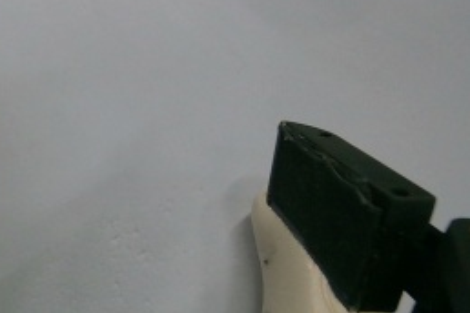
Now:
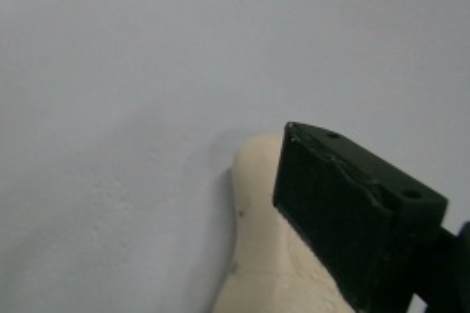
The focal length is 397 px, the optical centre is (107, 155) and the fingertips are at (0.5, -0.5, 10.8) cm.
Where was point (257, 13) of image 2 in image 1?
[257, 70]
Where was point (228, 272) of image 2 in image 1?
out of view
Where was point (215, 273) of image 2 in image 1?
out of view
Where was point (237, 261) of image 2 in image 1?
[269, 311]
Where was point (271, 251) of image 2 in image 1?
[305, 300]
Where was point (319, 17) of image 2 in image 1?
[315, 72]
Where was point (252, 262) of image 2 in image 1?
[285, 312]
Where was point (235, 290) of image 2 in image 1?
out of view
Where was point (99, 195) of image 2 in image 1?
[118, 247]
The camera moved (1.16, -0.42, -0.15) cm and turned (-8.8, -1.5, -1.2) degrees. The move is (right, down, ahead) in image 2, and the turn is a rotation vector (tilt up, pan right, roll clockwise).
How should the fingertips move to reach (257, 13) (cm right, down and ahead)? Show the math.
In image 1: (257, 70)
Lens distortion: small
With the camera's turn undone = (257, 70) rotated by (8.8, 1.5, 1.2) degrees = (279, 6)
Parallax in x = 279 - 257 = 22 px
Pixels from centre = 279 - 107 = 172 px
Depth = (focal length * move right - pixels from centre * move ahead) / parallax = (397 * 1.16 - 172 * (-0.15)) / 22 = (460.52 - (-25.8)) / 22 = 486.32 / 22 = 22.1 cm
Right of the camera = (x - centre x) * depth / focal length = (257 - 107) * 22.1 / 397 = 8.4 cm
Down from the camera = (y - centre y) * depth / focal length = (13 - 155) * 22.1 / 397 = -7.9 cm
Offset = (right, down, depth) - fingertips = (8.4, -7.9, 22.1) - (0.5, -0.5, 10.8) = (7.9, -7.4, 11.3) cm
Is that point where the fingertips would close? no
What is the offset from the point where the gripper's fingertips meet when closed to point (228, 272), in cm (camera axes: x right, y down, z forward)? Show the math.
In image 1: out of view, so can't triangulate
Depth: about 15.9 cm
Right of the camera = (x - centre x) * depth / focal length = (228 - 107) * 15.9 / 397 = 4.8 cm
Down from the camera = (y - centre y) * depth / focal length = (272 - 155) * 15.9 / 397 = 4.7 cm
Offset = (right, down, depth) - fingertips = (4.8, 4.7, 15.9) - (0.5, -0.5, 10.8) = (4.3, 5.2, 5.1) cm
Is that point where the fingertips would close? no
